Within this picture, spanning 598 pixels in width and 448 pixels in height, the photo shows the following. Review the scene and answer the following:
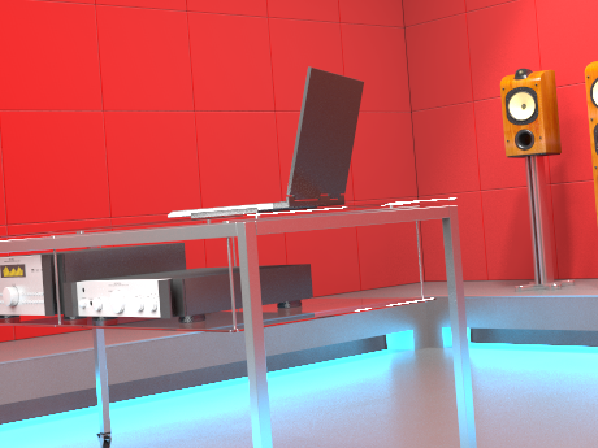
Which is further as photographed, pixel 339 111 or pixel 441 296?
pixel 441 296

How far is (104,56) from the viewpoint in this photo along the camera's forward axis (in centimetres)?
550

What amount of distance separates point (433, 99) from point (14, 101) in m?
2.43

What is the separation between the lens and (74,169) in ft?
17.7

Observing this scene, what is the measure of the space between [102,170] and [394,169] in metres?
1.86

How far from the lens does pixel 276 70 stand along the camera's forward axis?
6.12 meters

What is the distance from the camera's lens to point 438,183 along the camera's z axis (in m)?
6.58

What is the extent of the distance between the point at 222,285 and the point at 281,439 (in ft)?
4.30

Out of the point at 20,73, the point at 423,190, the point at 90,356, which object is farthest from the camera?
the point at 423,190

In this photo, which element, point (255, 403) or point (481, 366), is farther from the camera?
point (481, 366)

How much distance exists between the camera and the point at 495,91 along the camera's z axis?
20.3 feet

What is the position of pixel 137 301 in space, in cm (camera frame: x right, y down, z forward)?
(-33, 16, 244)

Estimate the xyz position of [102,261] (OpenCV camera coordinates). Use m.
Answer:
(-0.46, 0.09, 2.81)

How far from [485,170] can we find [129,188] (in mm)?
1970

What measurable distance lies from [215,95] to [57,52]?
33.7 inches

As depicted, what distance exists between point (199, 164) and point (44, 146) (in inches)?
32.0

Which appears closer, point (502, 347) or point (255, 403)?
point (255, 403)

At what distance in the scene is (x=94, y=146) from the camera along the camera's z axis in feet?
17.9

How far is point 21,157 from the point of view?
206 inches

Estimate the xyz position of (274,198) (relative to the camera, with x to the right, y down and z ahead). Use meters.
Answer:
(-0.12, -0.14, 6.08)

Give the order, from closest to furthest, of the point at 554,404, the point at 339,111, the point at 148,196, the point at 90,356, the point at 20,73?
1. the point at 339,111
2. the point at 554,404
3. the point at 90,356
4. the point at 20,73
5. the point at 148,196

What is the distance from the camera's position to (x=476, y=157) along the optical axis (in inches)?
250

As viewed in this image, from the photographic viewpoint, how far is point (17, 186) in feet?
17.1
